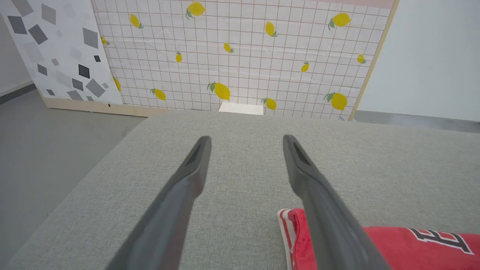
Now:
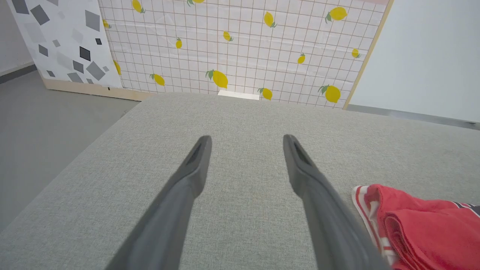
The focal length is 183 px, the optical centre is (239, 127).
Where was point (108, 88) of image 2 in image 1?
[109, 105]
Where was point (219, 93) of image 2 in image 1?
[222, 105]
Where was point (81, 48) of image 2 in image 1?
[80, 65]
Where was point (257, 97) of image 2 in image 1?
[261, 108]
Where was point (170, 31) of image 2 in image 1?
[169, 45]
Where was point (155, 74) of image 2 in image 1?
[156, 88]
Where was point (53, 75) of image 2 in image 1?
[53, 93]
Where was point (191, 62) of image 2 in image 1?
[192, 75]
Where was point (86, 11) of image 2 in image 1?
[84, 29]
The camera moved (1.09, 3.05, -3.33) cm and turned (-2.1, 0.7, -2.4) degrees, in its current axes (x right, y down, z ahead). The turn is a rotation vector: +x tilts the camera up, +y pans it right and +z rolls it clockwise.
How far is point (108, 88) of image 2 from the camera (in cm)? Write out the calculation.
In image 1: (109, 105)
Lens distortion: small
With the camera's turn undone = (109, 105) rotated by (2.1, -0.7, 2.4) degrees = (106, 92)
Disparity in y = 92 - 88 = 4 px, too small to triangulate
Depth by eye: about 109.4 cm
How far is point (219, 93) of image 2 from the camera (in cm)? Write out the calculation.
In image 1: (222, 105)
Lens distortion: small
With the camera's turn undone = (222, 105) rotated by (2.1, -0.7, 2.4) degrees = (221, 97)
Disparity in y = 97 - 93 = 4 px, too small to triangulate
Depth by eye: about 98.6 cm
